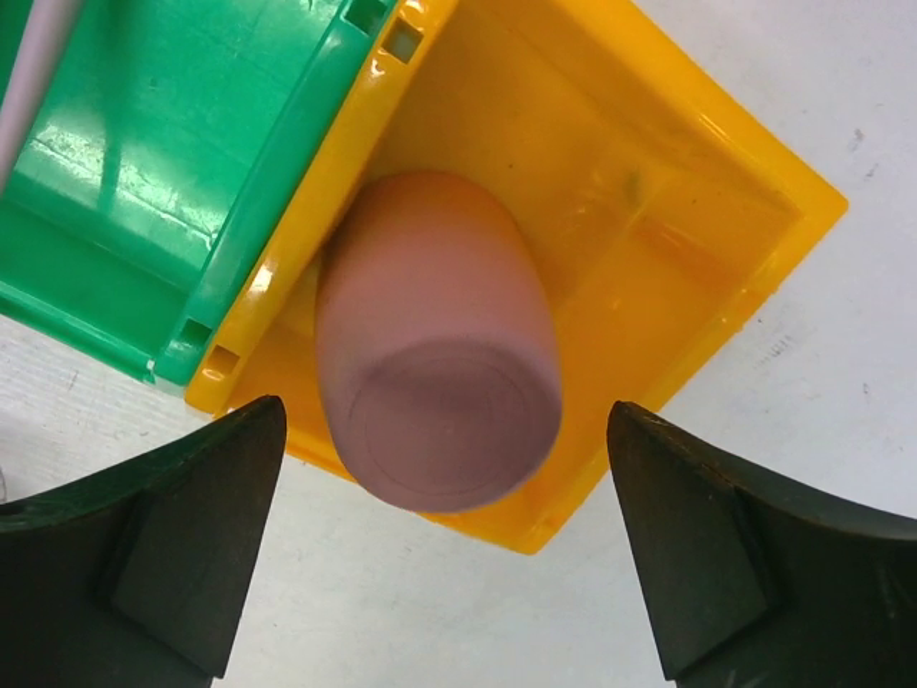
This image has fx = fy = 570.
(1) Compute the lateral displacement of the toothbrush near column 23, row 113 from the center of the fingertips. I need it in inches. Tell me briefly.
Solution: Looks like 4.7 inches to the left.
(2) The toothbrush near column 23, row 113: how far in front of the fingers, along the direction the hand points in inches? Tell me briefly.
Solution: The toothbrush near column 23, row 113 is 2.8 inches ahead.
